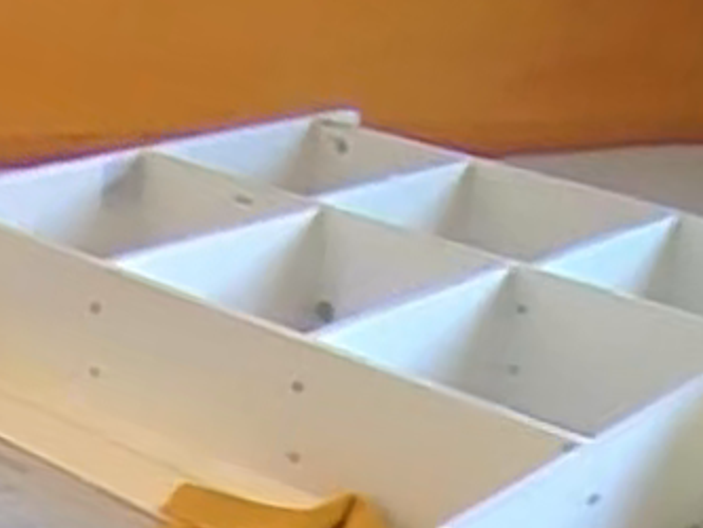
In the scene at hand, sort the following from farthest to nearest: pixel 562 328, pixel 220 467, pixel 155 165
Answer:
pixel 155 165, pixel 562 328, pixel 220 467

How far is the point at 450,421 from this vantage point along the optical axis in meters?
1.11

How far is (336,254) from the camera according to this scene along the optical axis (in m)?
1.50

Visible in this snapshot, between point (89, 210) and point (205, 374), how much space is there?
497 mm

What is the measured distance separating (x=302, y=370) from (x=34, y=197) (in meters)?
0.64

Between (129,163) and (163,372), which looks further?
(129,163)

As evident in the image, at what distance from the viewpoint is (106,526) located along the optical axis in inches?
45.88

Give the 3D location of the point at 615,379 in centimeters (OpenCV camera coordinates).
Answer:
(25.3, 11.0, 140.7)

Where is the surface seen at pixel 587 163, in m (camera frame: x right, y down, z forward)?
(0.375, -0.158, 2.354)

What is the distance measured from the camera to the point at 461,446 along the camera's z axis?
3.626ft

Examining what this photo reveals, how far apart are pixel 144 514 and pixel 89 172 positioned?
1.955 ft

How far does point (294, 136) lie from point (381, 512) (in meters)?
0.80

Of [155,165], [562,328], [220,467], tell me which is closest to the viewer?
[220,467]

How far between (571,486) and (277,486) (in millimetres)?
283

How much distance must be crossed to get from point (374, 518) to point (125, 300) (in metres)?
0.30

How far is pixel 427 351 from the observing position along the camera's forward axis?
4.799 feet

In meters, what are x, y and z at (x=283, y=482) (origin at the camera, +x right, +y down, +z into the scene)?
(-0.056, 0.182, 1.224)

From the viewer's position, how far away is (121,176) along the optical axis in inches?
65.17

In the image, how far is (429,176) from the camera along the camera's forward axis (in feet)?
5.61

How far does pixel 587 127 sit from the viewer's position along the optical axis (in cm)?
240.8

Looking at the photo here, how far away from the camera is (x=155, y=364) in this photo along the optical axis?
1.28 m

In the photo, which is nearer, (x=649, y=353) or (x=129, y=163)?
(x=649, y=353)
